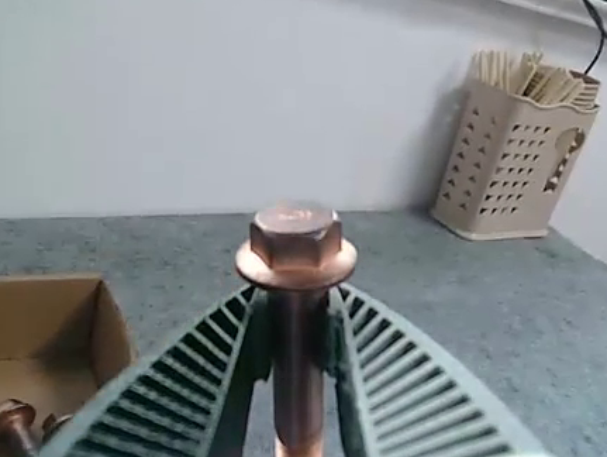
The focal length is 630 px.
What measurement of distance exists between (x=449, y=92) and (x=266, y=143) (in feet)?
0.74

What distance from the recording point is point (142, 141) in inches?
20.07

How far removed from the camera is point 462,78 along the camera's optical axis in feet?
2.21

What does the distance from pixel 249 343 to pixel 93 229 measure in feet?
1.35

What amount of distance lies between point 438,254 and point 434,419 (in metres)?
0.56

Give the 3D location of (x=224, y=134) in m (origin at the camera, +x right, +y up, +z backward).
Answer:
(-0.068, 0.081, -0.548)

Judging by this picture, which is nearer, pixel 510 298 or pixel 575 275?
pixel 510 298

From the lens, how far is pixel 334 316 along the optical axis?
0.382 feet

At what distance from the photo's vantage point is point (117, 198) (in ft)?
1.71

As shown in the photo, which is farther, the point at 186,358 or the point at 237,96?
the point at 237,96

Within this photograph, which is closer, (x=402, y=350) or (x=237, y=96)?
(x=402, y=350)

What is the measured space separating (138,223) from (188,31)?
0.16m

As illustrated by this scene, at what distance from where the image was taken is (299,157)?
604 mm

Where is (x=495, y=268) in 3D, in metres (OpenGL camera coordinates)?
(0.193, -0.040, -0.638)

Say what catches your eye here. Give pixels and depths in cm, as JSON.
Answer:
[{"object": "slotted basket", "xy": [510, 150], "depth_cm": 67.0}, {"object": "copper bolt", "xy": [296, 351], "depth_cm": 12.2}]

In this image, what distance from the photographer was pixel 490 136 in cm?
67.0

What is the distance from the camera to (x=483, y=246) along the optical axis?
0.69m

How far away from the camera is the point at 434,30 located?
62.3 centimetres
